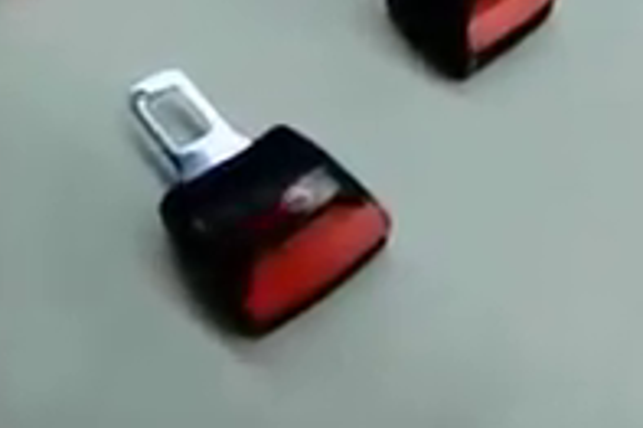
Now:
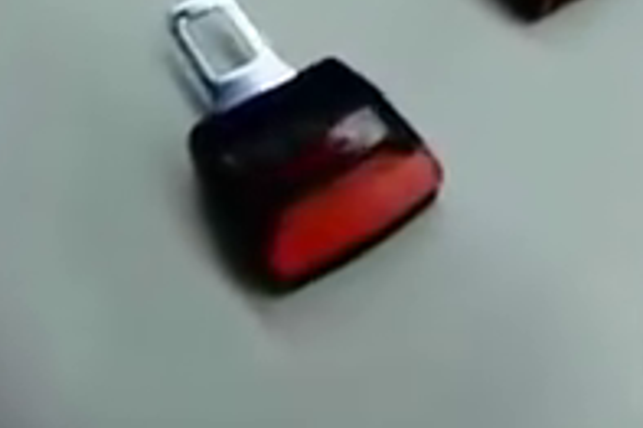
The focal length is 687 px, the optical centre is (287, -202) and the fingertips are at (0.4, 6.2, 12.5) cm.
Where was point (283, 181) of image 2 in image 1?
[248, 239]
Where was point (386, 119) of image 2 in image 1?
[337, 177]
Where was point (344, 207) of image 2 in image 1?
[305, 257]
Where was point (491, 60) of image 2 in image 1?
[424, 118]
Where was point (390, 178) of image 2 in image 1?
[343, 229]
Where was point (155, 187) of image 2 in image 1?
[130, 253]
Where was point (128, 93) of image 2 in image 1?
[95, 168]
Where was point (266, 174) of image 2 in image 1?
[232, 234]
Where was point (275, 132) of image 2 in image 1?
[237, 195]
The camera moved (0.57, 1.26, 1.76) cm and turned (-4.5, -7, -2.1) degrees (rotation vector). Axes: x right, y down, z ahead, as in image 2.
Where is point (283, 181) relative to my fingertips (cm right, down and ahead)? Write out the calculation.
Match in image 1: (248, 239)
Lens distortion: too large to triangulate
Depth by eye ≈ 13.3 cm
Right of the camera ≈ -0.1 cm
Down from the camera ≈ 8.3 cm
From the fingertips = (right, down, depth) - fingertips = (-0.1, 8.3, 13.3) - (0.4, 6.2, 12.5) = (-0.5, 2.1, 0.8) cm
Would the fingertips close on that exact spot? no
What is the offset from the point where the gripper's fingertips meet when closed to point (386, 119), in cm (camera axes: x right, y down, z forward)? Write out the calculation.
Match in image 1: (337, 177)
Lens distortion: too large to triangulate
Depth by eye ≈ 14.5 cm
Right of the camera ≈ 2.3 cm
Down from the camera ≈ 7.4 cm
From the fingertips = (right, down, depth) - fingertips = (2.3, 7.4, 14.5) - (0.4, 6.2, 12.5) = (1.9, 1.2, 2.0) cm
Would the fingertips close on that exact spot? no
